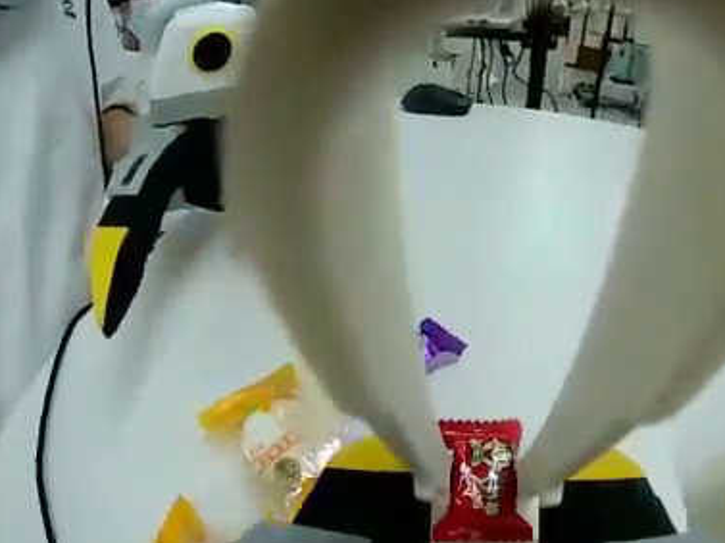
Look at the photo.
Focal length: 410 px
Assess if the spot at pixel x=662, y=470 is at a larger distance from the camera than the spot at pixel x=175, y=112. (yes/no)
no
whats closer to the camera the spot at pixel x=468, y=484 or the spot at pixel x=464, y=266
the spot at pixel x=468, y=484
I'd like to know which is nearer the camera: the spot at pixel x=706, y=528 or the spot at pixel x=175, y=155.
the spot at pixel x=706, y=528
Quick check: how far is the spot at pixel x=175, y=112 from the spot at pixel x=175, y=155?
about 0.024m
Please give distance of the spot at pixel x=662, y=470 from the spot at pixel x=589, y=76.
about 4.227m
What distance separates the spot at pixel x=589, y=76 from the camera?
about 3.211m
